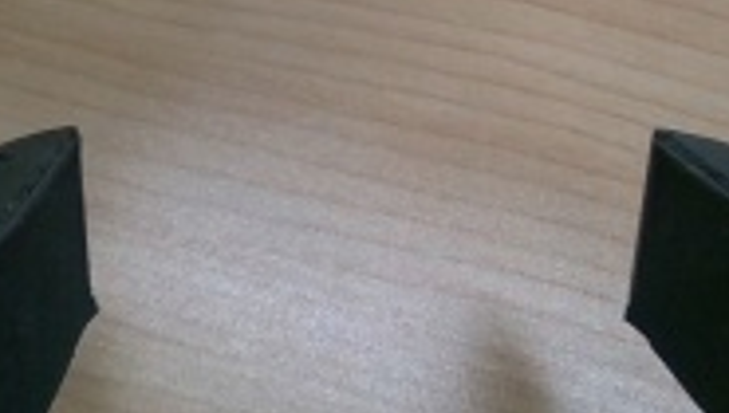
Distance of the spot at (329, 108) from the lens? -> 137 mm.
camera to the spot at (376, 72) distance pls -> Roughly 141 mm from the viewpoint.
If you stretched a string from the spot at (679, 249) straight to the spot at (364, 241), how long would it be? -> It's about 48 mm.
